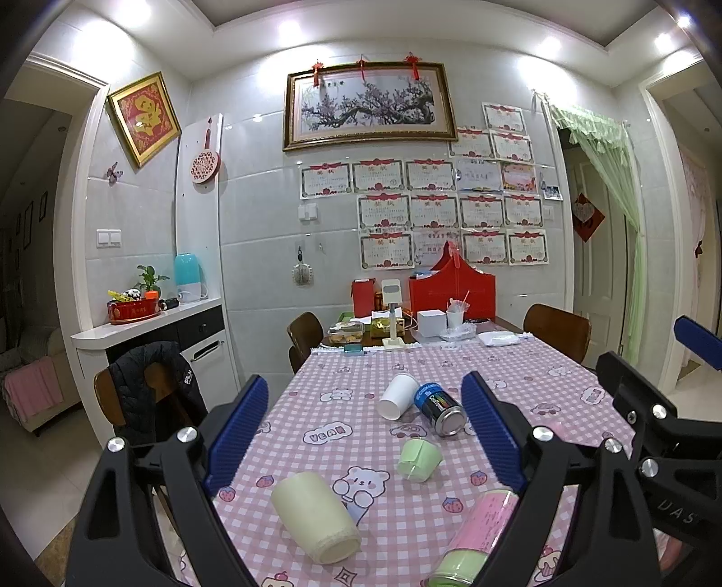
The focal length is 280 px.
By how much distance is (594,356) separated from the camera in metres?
1.783

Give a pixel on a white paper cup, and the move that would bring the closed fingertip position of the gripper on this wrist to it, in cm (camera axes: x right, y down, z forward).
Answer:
(397, 396), offset (6.8, 14.9, 38.8)

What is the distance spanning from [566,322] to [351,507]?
1.006 m

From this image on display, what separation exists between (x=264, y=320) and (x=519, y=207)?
5.197 ft

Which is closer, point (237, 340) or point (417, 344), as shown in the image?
point (417, 344)

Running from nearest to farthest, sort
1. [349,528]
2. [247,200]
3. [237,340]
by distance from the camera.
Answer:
[349,528]
[247,200]
[237,340]

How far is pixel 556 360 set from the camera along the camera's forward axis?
67.2 centimetres

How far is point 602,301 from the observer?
1.699 meters

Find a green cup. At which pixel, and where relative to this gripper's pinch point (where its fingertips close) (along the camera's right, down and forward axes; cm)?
[418, 459], offset (7.7, 18.1, 20.2)

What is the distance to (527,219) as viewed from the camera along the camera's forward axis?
4.356 feet

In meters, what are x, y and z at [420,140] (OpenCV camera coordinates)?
(0.312, -0.874, 1.300)

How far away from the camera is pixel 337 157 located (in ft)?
4.417

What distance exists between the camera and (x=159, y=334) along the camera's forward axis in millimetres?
949

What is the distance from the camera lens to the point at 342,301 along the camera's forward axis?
147.2cm

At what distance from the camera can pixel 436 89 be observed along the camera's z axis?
1218 mm

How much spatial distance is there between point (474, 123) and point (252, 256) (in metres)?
1.480

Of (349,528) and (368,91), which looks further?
(368,91)

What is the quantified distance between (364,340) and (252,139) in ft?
4.341

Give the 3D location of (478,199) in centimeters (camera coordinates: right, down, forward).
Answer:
(62.0, -54.9, 133.4)

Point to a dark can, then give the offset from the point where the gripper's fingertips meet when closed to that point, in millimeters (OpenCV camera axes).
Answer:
[440,409], offset (134, 150, 312)

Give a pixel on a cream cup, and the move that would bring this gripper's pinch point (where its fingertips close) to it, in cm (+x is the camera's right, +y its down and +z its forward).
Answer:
[314,515], offset (-5.1, 19.1, 9.7)
